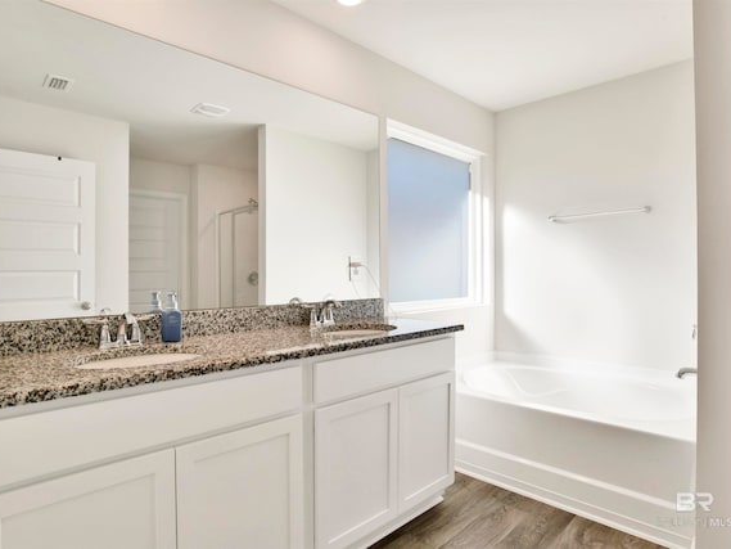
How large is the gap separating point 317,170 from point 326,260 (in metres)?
0.48

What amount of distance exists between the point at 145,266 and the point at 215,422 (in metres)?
0.75

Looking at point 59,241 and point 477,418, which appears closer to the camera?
point 59,241

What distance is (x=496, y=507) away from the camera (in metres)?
2.28

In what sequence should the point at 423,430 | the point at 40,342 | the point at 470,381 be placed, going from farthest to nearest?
the point at 470,381, the point at 423,430, the point at 40,342

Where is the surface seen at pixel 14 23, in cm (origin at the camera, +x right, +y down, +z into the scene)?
(-115, -82, 144)

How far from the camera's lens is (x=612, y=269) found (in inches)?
122

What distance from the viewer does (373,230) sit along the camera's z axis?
2.65 m

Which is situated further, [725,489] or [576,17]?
[576,17]

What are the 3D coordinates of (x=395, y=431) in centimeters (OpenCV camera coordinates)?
(12, 65, 190)

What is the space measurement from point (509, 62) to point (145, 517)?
2880 mm

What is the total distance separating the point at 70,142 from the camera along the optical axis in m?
1.56

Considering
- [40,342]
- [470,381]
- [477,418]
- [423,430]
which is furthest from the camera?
[470,381]

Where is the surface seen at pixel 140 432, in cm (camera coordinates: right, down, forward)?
(-59, 41, 116)

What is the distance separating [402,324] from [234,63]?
1.44 metres

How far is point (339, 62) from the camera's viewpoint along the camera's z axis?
242 centimetres

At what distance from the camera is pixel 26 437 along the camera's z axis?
990 millimetres

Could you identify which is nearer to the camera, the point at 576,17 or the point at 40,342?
the point at 40,342

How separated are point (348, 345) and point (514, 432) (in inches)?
51.9

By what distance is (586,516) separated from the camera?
2.20 metres

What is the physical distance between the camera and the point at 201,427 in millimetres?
1284

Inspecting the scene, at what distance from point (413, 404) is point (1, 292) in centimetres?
158

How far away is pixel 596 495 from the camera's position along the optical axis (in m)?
2.19
